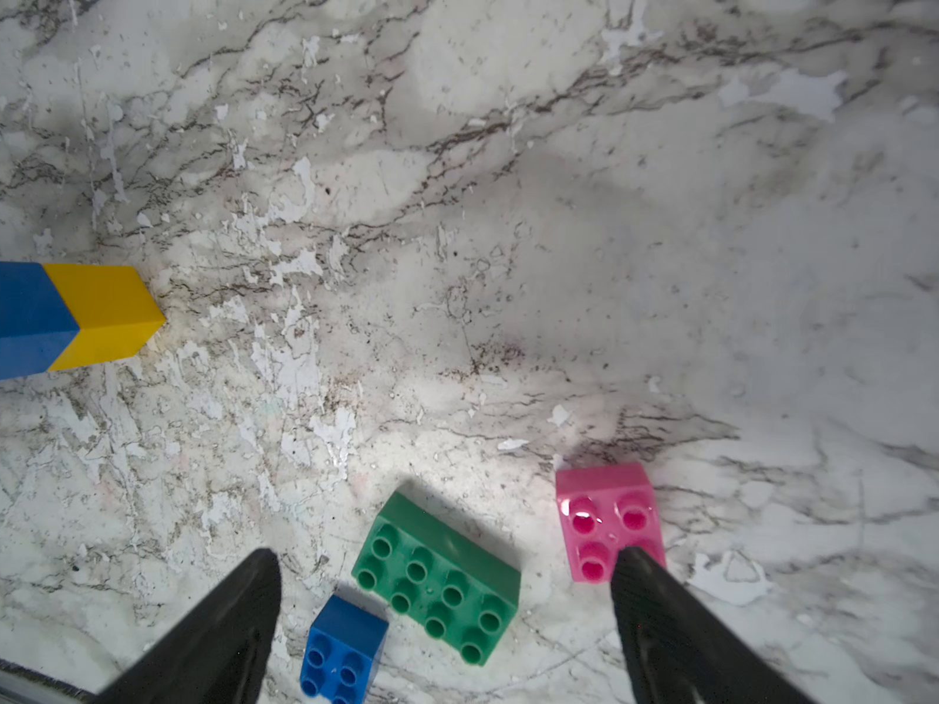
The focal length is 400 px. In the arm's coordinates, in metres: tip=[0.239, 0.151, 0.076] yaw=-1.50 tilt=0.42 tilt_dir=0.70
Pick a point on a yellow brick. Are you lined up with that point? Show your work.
Yellow brick: at (106, 297)
Where the gripper would land: (482, 459)
Error right in the picture ≈ -0.169 m
Error up in the picture ≈ 0.061 m
Picture right, in the arm's axes = (cos(yaw), sin(yaw)) = (cos(-1.50), sin(-1.50)) = (0.071, -0.997)
Picture up, in the arm's axes = (-sin(yaw), cos(yaw)) = (0.997, 0.071)
Move = error right × picture right + error up × picture up = -0.169 × (0.071, -0.997) + 0.061 × (0.997, 0.071) = (0.049, 0.173) m
Target = tip + move = (0.239, 0.151) + (0.049, 0.173) = (0.288, 0.324) m
Length of the move = √(0.049² + 0.173²) = 0.180 m
Lined up (within 0.02 m)? 0.180 ≥ 0.02, so no
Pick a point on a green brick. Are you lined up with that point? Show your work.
Green brick: at (439, 578)
Where the gripper would land: (482, 459)
Error right in the picture ≈ -0.013 m
Error up in the picture ≈ -0.041 m
Picture right, in the arm's axes = (cos(yaw), sin(yaw)) = (cos(-1.50), sin(-1.50)) = (0.071, -0.997)
Picture up, in the arm's axes = (-sin(yaw), cos(yaw)) = (0.997, 0.071)
Move = error right × picture right + error up × picture up = -0.013 × (0.071, -0.997) + (-0.041) × (0.997, 0.071) = (-0.042, 0.010) m
Target = tip + move = (0.239, 0.151) + (-0.042, 0.010) = (0.197, 0.161) m
Length of the move = √((-0.042)² + 0.010²) = 0.043 m
Lined up (within 0.02 m)? 0.043 ≥ 0.02, so no
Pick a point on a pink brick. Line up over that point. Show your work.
Pink brick: at (607, 500)
Where the gripper would land: (482, 459)
Error right in the picture ≈ 0.046 m
Error up in the picture ≈ -0.001 m
Picture right, in the arm's axes = (cos(yaw), sin(yaw)) = (cos(-1.50), sin(-1.50)) = (0.071, -0.997)
Picture up, in the arm's axes = (-sin(yaw), cos(yaw)) = (0.997, 0.071)
Move = error right × picture right + error up × picture up = 0.046 × (0.071, -0.997) + (-0.001) × (0.997, 0.071) = (0.002, -0.046) m
Target = tip + move = (0.239, 0.151) + (0.002, -0.046) = (0.241, 0.105) m
Length of the move = √(0.002² + (-0.046)²) = 0.046 m
Lined up to begin with (within 0.02 m)? 0.046 ≥ 0.02, so no
